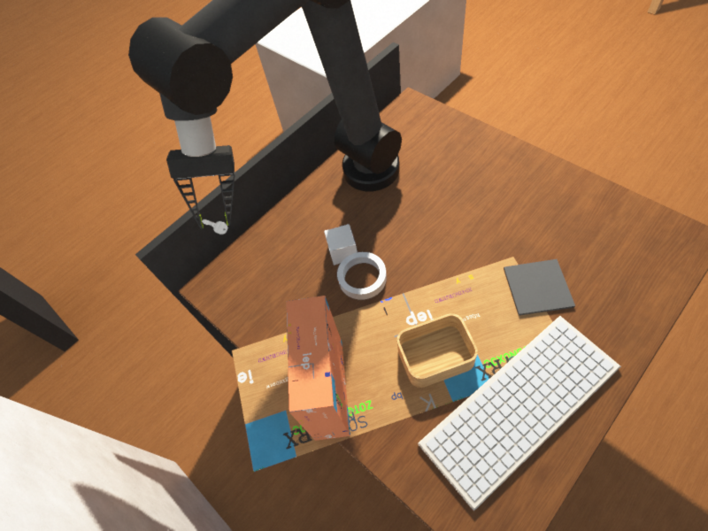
Tell me the distance between pixel (154, 480) and the tile located at (538, 287). Reply in plain English. Straight line: 39.3 in.
Distance of pixel (401, 159) from the lens? Reply in plain English. Somewhere near 45.4 in.
Is the bin located at (436, 350) located more distant from the camera compared to pixel (154, 480)? (yes/no) no
distance camera the tile located at (538, 287)
Reply in plain English. The depth is 36.4 in.
